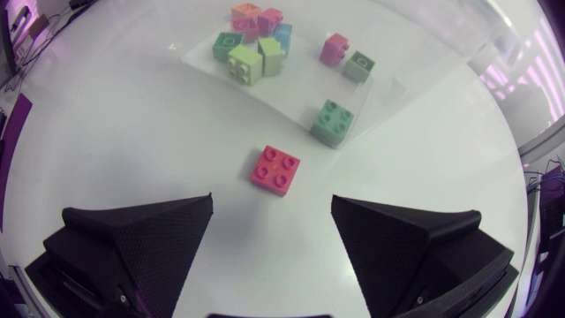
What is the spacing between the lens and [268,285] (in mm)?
140

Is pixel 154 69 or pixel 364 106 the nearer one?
pixel 364 106

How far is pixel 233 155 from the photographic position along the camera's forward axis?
0.181 meters

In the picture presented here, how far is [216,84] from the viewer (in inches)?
8.26

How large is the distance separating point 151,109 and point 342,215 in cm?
21.2

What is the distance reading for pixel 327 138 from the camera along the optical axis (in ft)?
0.604

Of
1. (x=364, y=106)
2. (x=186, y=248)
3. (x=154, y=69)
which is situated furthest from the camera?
(x=154, y=69)

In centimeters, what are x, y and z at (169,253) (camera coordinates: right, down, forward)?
(-3.8, 3.9, 5.9)

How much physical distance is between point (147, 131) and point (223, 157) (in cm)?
9.2

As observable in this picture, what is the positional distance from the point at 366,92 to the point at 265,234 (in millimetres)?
134

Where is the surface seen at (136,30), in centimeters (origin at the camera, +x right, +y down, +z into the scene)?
(-24.7, -21.2, 24.9)

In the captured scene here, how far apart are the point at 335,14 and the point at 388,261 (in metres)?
0.111

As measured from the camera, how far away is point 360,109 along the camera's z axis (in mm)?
135

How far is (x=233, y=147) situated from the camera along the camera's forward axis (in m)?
0.184

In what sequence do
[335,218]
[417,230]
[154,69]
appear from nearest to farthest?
[417,230]
[335,218]
[154,69]

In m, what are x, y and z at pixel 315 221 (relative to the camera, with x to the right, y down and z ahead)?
(0.036, 0.063, 0.165)

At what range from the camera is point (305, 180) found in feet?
0.585

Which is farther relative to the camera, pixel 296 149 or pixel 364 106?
pixel 296 149

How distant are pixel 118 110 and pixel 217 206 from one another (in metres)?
0.172

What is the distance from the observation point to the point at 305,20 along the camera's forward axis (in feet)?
0.319

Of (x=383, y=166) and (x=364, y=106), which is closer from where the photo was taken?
(x=364, y=106)

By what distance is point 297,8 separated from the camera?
0.092 metres

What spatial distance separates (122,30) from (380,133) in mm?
466
